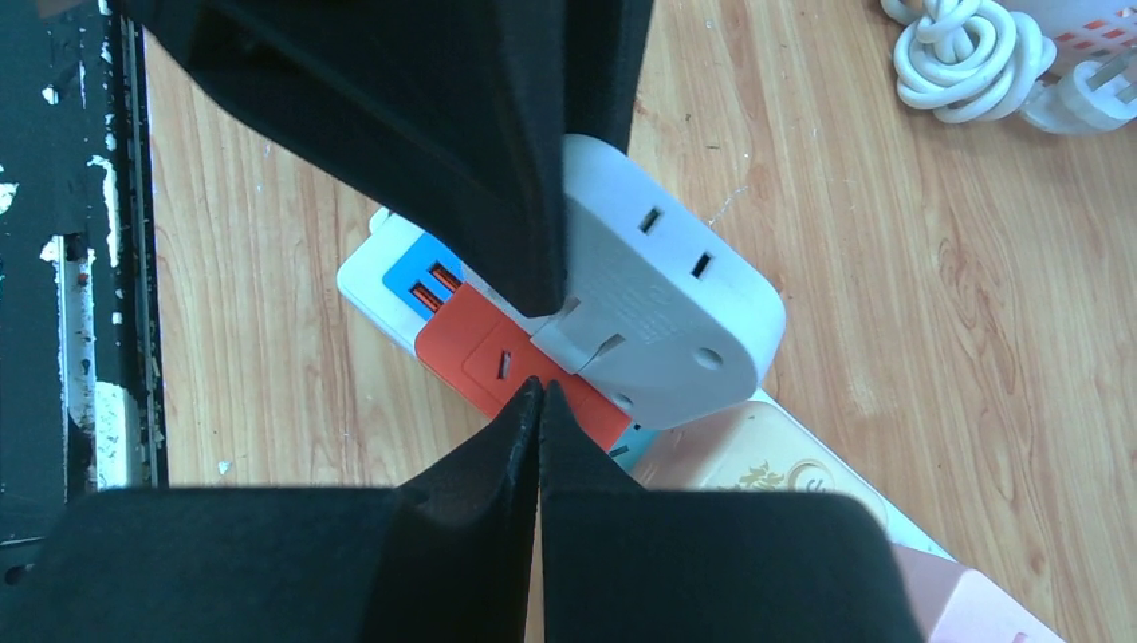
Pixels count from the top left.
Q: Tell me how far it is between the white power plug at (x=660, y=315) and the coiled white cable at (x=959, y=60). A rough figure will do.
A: 27 cm
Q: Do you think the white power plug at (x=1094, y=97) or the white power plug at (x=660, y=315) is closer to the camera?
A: the white power plug at (x=660, y=315)
